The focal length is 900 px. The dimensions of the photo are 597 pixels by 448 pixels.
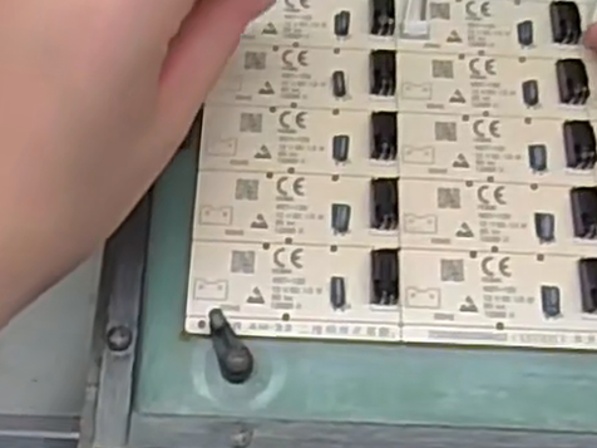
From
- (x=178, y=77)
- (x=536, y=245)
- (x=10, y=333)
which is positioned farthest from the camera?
(x=10, y=333)

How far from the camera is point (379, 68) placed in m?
0.306

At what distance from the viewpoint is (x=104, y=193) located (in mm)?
223

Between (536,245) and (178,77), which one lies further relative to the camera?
(536,245)

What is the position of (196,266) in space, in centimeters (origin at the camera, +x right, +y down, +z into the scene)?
(-3.2, 1.3, 28.1)

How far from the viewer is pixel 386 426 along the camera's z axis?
258 millimetres

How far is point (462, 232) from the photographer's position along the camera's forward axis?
0.946 feet

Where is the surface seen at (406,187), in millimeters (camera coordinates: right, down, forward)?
(35, -12, 291)

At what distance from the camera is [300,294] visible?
0.280 m

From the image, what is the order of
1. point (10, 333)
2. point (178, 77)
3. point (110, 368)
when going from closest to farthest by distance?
point (178, 77), point (110, 368), point (10, 333)

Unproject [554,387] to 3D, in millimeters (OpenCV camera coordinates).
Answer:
(76, 48, 275)

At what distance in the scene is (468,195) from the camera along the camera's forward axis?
11.54 inches

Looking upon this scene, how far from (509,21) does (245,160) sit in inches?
4.26

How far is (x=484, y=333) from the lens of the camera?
0.913ft

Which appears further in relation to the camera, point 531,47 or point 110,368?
point 531,47

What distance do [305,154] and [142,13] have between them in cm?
10.4

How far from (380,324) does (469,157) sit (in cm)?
6.5

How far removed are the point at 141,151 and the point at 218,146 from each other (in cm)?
7.0

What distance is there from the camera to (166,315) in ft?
0.907

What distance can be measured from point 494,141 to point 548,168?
0.020 meters

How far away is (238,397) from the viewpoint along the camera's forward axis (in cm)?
26.9

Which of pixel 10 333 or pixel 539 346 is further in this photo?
pixel 10 333

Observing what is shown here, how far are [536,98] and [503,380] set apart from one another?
97mm
